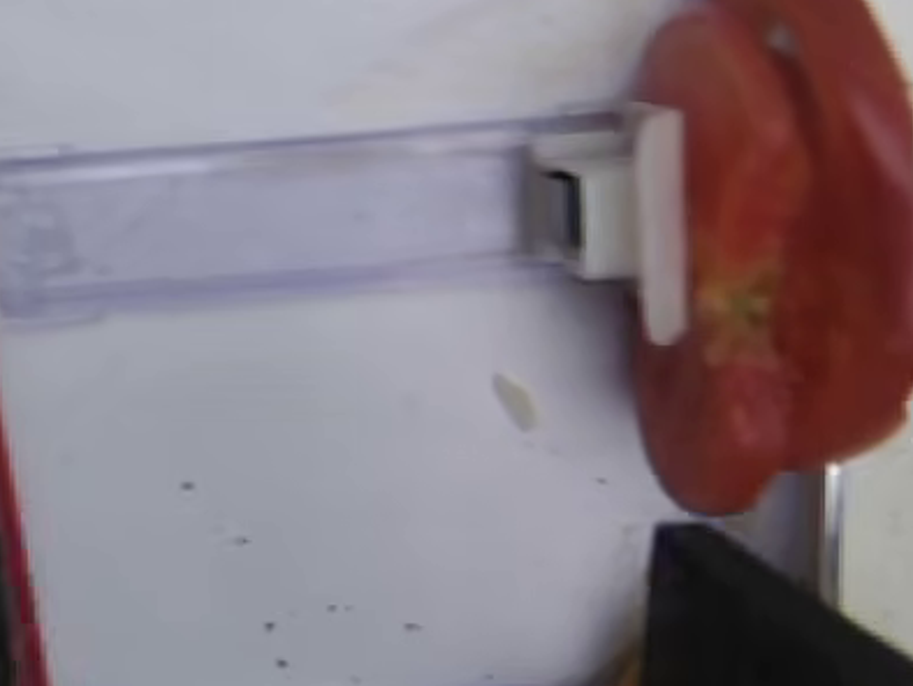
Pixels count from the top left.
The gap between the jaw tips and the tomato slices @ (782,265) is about 11.4 cm.
